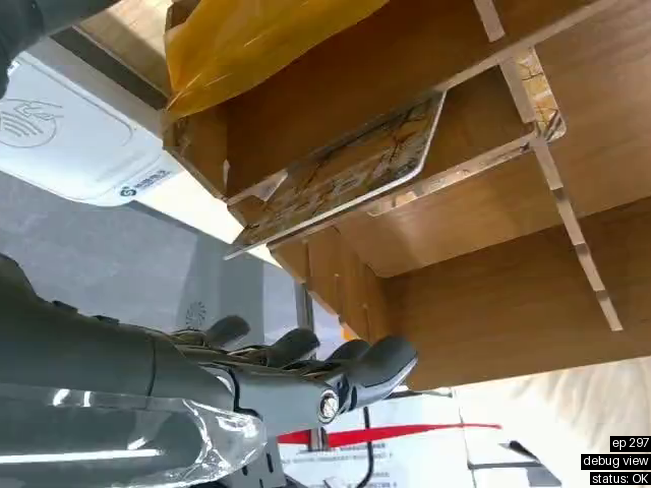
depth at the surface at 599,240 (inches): 8.2
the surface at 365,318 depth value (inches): 9.0
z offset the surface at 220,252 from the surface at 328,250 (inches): 45.5
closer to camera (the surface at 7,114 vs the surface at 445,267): surface at 7,114
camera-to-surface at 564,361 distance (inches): 7.6
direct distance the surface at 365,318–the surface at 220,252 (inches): 47.3
